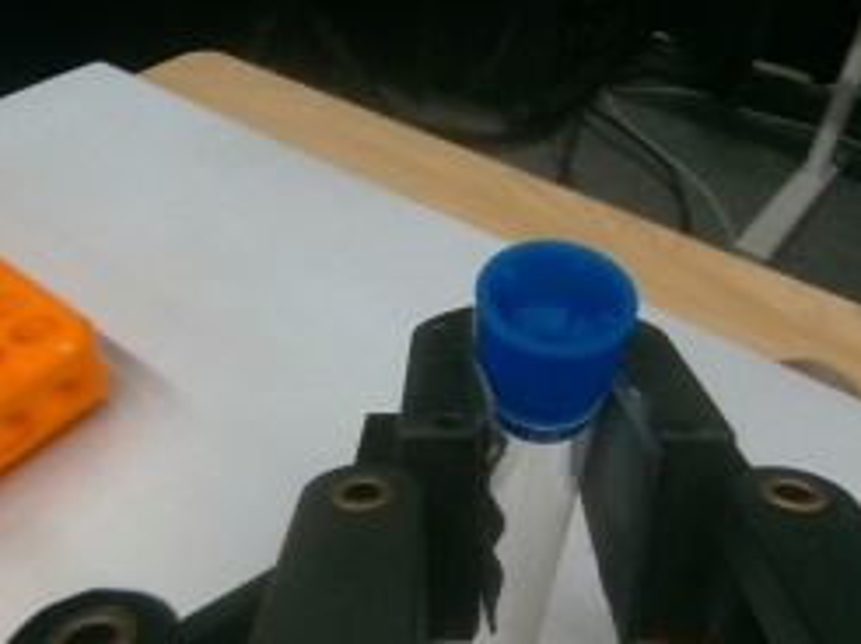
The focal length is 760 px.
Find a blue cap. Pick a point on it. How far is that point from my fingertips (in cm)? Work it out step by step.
Where the fingertips would meet: at (517, 379), depth ≈ 11.2 cm
Blue cap: at (558, 295), depth ≈ 7.0 cm
Forward = object depth - fingertip depth = 7.0 - 11.2 = -4.2 cm
Right of the fingertips ≈ 0.0 cm
Down from the fingertips ≈ -1.0 cm
Straight-line distance = √(forward² + right² + down²) = √((-4.2)² + 0.0² + (-1.0)²) = 4.3 cm
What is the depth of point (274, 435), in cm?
32.5
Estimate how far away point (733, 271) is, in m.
0.447
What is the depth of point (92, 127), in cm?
50.8
